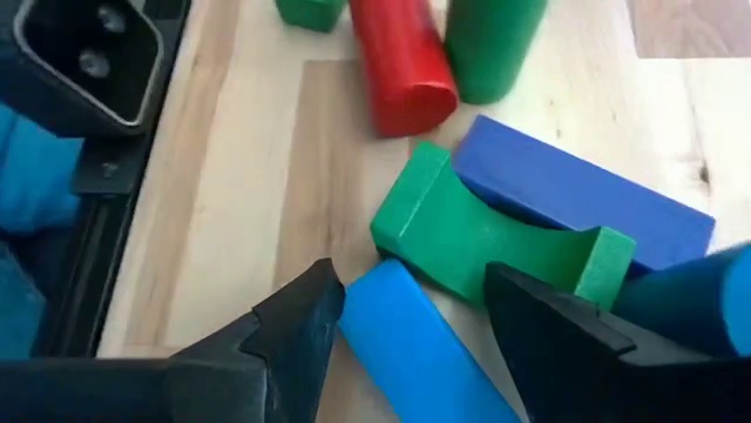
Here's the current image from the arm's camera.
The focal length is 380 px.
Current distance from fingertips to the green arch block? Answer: About 0.7 inches.
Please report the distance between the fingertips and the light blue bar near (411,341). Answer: About 0.7 inches.
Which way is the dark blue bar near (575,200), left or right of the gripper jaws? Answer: Right.
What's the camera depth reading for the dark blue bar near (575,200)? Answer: About 4.1 inches.
